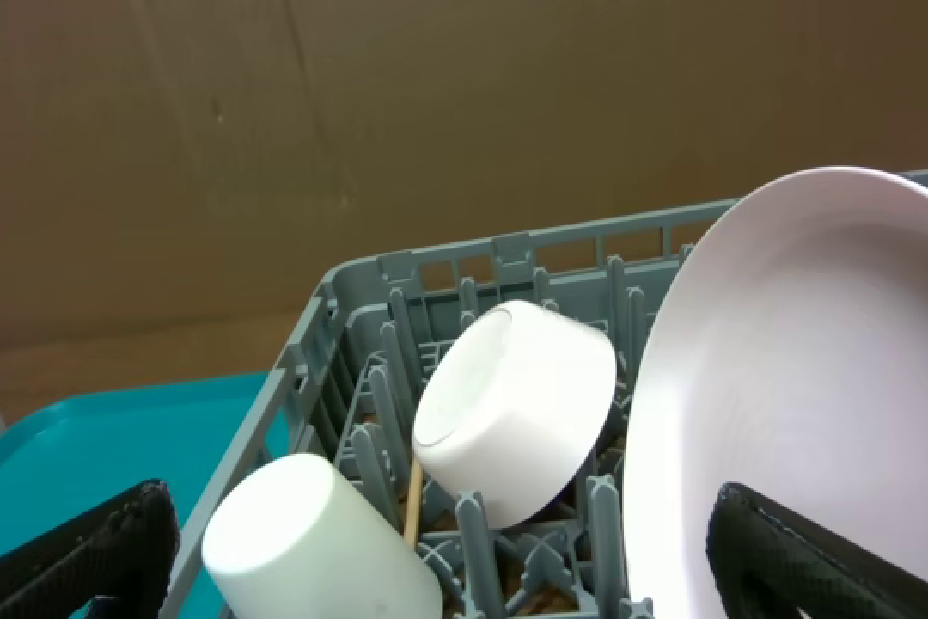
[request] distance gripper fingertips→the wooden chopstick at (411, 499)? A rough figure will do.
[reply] Approximately 22cm
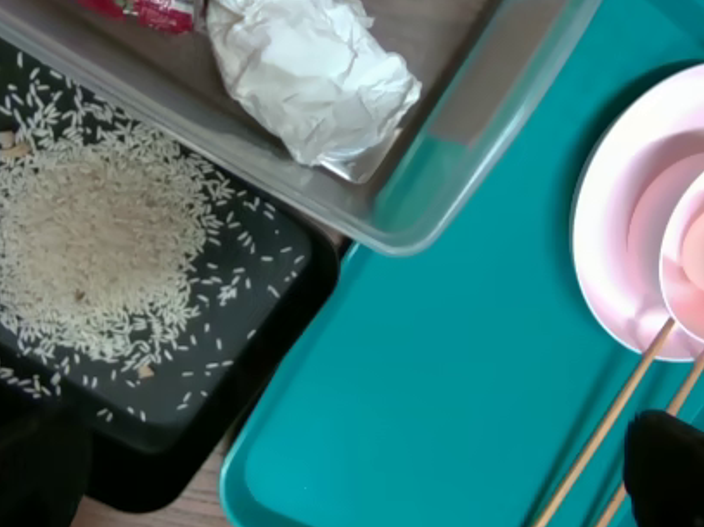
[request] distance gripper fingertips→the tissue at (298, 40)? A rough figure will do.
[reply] Approximately 19cm
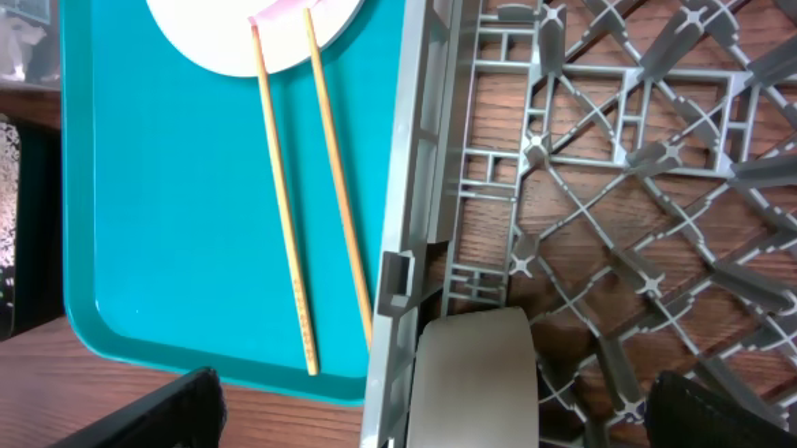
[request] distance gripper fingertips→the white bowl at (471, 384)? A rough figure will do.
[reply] Approximately 8cm
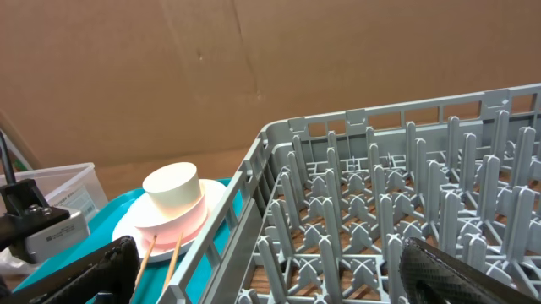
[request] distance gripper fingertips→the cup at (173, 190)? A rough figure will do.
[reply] Approximately 29cm
